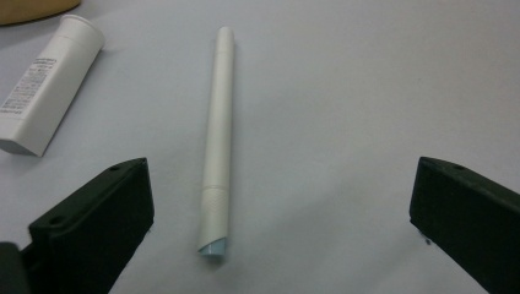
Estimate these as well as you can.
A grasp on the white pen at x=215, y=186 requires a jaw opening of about 1.2 centimeters.
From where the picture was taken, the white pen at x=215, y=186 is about 12.4 centimeters away.
